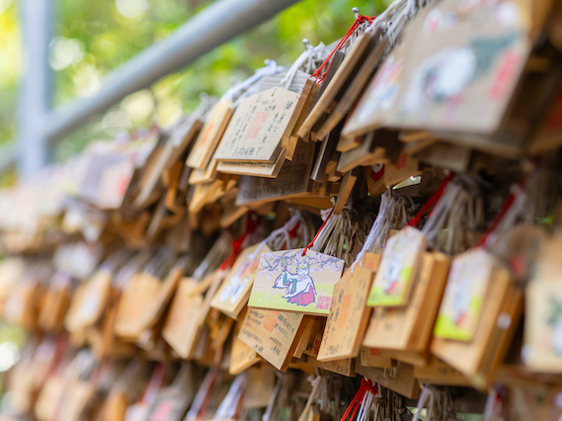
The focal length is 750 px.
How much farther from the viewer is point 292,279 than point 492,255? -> 16.9 cm
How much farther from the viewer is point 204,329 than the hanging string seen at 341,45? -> 21.1 cm
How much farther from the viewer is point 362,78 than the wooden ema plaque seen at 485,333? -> 9.8 cm
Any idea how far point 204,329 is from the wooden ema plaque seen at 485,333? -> 52.5 cm
